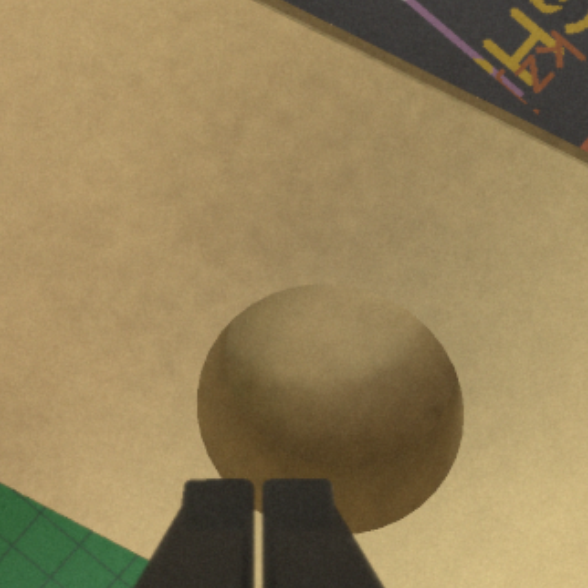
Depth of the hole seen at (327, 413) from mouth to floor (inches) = 1 inch
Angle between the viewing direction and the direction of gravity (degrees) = 17°
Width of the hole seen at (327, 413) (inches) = 2 inches
